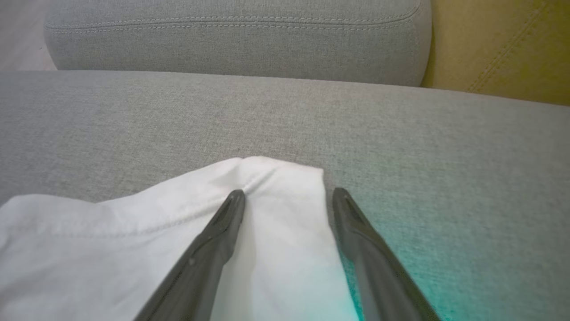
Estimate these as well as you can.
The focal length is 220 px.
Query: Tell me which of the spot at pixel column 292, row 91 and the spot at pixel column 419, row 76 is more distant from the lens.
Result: The spot at pixel column 419, row 76.
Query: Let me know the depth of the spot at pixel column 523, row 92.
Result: 21.0 centimeters.
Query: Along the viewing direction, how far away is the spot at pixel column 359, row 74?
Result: 25.9 centimeters.
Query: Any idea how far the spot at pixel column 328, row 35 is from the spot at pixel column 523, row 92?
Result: 20.9 centimeters.
